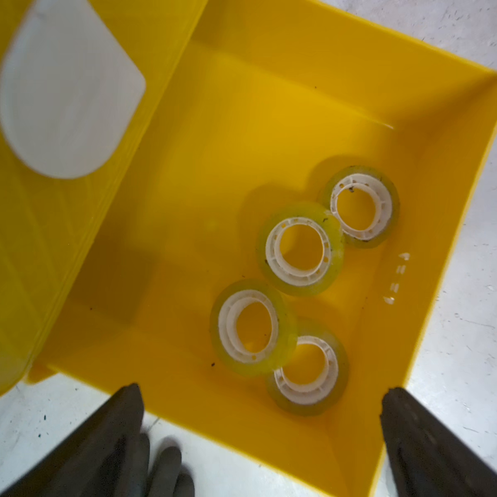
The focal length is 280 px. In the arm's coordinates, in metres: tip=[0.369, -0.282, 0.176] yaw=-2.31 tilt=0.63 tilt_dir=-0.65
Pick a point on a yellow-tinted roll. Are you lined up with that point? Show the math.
Yellow-tinted roll: at (301, 399)
Going straight down, the gripper lands at: (272, 366)
Gap right in the image: about 0.015 m
Gap up in the image: about -0.021 m
Image right, in the arm's axes = (cos(yaw), sin(yaw)) = (cos(-2.31), sin(-2.31)) = (-0.674, -0.739)
Image up, in the arm's axes = (-sin(yaw), cos(yaw)) = (0.739, -0.674)
Move = gap right * image right + gap up * image up = 0.015 * (-0.674, -0.739) + (-0.021) * (0.739, -0.674) = (-0.026, 0.003) m
Goal = tip + move = (0.369, -0.282) + (-0.026, 0.003) = (0.343, -0.279) m
Distance to move = sqrt((-0.026)^2 + 0.003^2) = 0.026 m
Lined up (within 0.02 m)? 0.026 >= 0.02, so no
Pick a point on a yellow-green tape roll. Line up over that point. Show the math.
Yellow-green tape roll: at (248, 292)
Going straight down, the gripper lands at: (272, 366)
Gap right in the image: about -0.013 m
Gap up in the image: about 0.034 m
Image right, in the arm's axes = (cos(yaw), sin(yaw)) = (cos(-2.31), sin(-2.31)) = (-0.674, -0.739)
Image up, in the arm's axes = (-sin(yaw), cos(yaw)) = (0.739, -0.674)
Move = gap right * image right + gap up * image up = -0.013 * (-0.674, -0.739) + 0.034 * (0.739, -0.674) = (0.034, -0.013) m
Goal = tip + move = (0.369, -0.282) + (0.034, -0.013) = (0.403, -0.295) m
Distance to move = sqrt(0.034^2 + (-0.013)^2) = 0.036 m
Lined up to begin with (within 0.02 m)? 0.036 >= 0.02, so no
